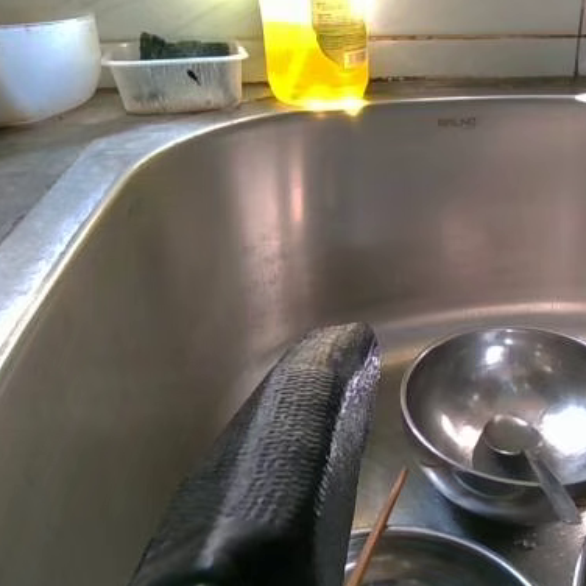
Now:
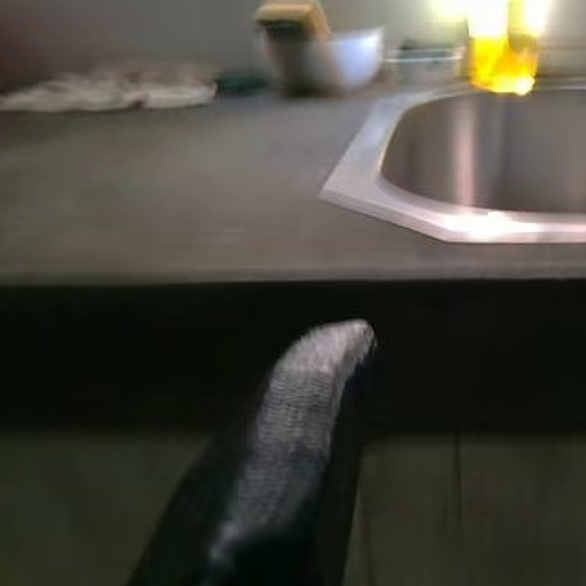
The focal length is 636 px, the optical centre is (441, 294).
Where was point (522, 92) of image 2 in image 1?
[354, 109]
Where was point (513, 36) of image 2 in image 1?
[325, 19]
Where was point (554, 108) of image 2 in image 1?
[404, 132]
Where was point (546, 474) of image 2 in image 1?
out of view
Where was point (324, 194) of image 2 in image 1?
out of view
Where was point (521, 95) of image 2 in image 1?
[352, 115]
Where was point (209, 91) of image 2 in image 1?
out of view
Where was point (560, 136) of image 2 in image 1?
[414, 176]
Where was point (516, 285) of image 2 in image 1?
out of view
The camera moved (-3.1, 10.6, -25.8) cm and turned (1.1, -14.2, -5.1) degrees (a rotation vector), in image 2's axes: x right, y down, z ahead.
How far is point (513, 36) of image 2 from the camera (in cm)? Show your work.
Same point in image 1: (325, 19)
Lens distortion: small
With the camera's turn undone = (325, 19) rotated by (-1.1, 14.2, 5.1) degrees = (508, 34)
Shift in x = 508 - 513 = -5 px, too small to triangulate
Depth by eye ≈ 68.8 cm
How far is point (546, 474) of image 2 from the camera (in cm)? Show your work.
Same point in image 1: out of view, so can't triangulate
Depth by eye ≈ 31.5 cm
